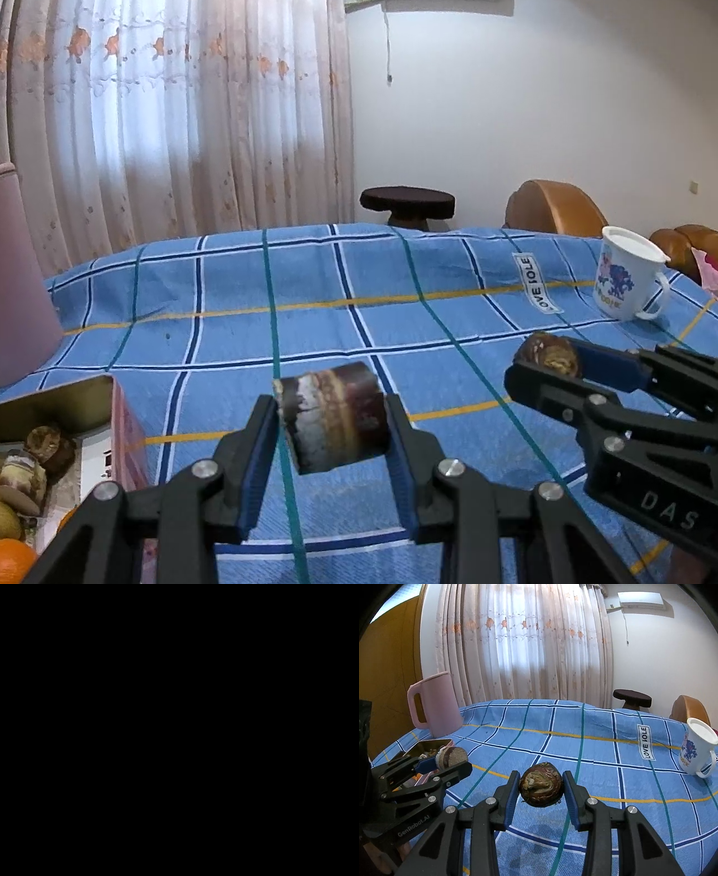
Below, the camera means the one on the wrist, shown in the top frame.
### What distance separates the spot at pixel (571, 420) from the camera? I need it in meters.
0.101

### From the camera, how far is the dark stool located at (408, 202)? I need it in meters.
1.950

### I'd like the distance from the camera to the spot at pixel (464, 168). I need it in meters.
2.284

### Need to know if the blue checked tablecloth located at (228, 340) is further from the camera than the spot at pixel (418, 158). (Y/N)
N

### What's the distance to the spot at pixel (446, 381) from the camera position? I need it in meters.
0.244

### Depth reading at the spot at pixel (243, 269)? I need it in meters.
0.345

